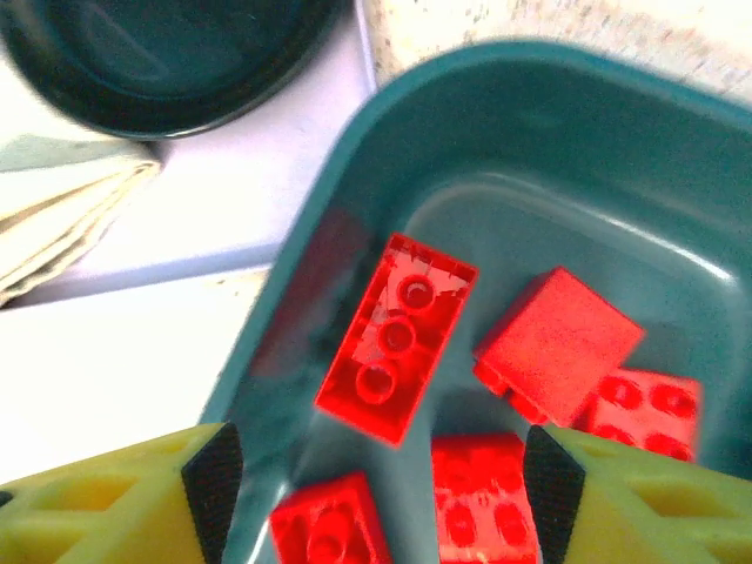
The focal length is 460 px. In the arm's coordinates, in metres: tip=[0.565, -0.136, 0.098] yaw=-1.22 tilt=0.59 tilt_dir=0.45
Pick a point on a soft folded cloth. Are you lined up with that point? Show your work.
Soft folded cloth: pixel (59, 223)
Going straight down, the gripper lands at: (394, 404)
Offset right in the picture ≈ -0.129 m
Offset up in the picture ≈ 0.064 m
Picture right, in the arm's axes = (cos(yaw), sin(yaw)) = (cos(-1.22), sin(-1.22)) = (0.344, -0.939)
Picture up, in the arm's axes = (-sin(yaw), cos(yaw)) = (0.939, 0.344)
Move = offset right × picture right + offset up × picture up = -0.129 × (0.344, -0.939) + 0.064 × (0.939, 0.344) = (0.016, 0.143) m
Target = tip + move = (0.565, -0.136) + (0.016, 0.143) = (0.581, 0.007) m
Length of the move = √(0.016² + 0.143²) = 0.144 m
Lined up (within 0.02 m)? 0.144 ≥ 0.02, so no
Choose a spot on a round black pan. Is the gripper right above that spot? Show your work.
Round black pan: pixel (153, 59)
Going straight down, the gripper lands at: (394, 404)
Offset right in the picture ≈ -0.099 m
Offset up in the picture ≈ 0.134 m
Picture right, in the arm's axes = (cos(yaw), sin(yaw)) = (cos(-1.22), sin(-1.22)) = (0.344, -0.939)
Picture up, in the arm's axes = (-sin(yaw), cos(yaw)) = (0.939, 0.344)
Move = offset right × picture right + offset up × picture up = -0.099 × (0.344, -0.939) + 0.134 × (0.939, 0.344) = (0.092, 0.139) m
Target = tip + move = (0.565, -0.136) + (0.092, 0.139) = (0.657, 0.003) m
Length of the move = √(0.092² + 0.139²) = 0.167 m
Lined up (within 0.02 m)? 0.167 ≥ 0.02, so no
